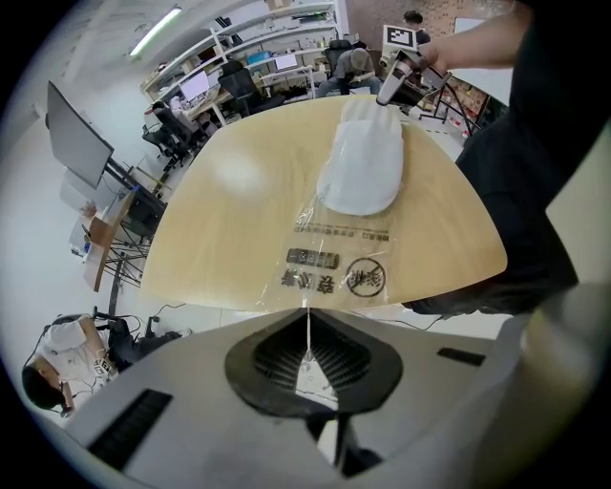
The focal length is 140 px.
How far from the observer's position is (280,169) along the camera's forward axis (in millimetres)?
226

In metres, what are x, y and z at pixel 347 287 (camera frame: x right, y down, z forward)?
(0.040, 0.047, 0.139)

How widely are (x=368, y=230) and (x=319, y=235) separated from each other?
55 millimetres

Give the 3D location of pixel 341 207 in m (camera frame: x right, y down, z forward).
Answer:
(0.041, -0.039, 0.169)

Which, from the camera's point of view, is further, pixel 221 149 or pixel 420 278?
pixel 221 149

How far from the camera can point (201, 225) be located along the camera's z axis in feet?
0.672

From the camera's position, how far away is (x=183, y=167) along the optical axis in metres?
2.121

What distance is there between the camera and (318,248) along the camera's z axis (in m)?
0.156

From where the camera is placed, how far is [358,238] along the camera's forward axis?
0.152 m

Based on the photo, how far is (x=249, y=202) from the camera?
20.4 cm

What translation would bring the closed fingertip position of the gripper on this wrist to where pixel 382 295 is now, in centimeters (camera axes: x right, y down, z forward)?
(6.5, 0.0, 1.6)

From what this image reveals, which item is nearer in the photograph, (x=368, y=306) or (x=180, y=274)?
(x=368, y=306)

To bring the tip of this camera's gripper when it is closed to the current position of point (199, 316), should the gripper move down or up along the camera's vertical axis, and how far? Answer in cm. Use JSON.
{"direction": "down", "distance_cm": 56.3}

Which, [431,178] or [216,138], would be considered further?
[216,138]

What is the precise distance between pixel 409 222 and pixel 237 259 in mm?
209

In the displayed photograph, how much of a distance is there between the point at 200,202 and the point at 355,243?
0.279 m

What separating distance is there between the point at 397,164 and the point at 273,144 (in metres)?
0.242

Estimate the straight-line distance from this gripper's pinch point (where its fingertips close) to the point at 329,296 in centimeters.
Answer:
3.4

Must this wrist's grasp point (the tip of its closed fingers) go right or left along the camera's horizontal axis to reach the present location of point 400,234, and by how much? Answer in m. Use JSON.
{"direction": "right", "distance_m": 0.095}

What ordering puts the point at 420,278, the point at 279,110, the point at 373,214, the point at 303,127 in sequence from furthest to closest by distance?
the point at 279,110, the point at 303,127, the point at 373,214, the point at 420,278

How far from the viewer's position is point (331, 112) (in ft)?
1.004

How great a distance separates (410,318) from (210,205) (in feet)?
3.457

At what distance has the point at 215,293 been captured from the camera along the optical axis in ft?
0.498

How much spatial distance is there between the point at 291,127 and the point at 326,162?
18.6 cm

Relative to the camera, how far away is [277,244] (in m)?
0.165

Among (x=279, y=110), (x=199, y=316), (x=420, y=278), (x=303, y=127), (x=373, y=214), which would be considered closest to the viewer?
(x=420, y=278)

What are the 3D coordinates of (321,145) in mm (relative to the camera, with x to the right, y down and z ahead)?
(26, -174, 238)
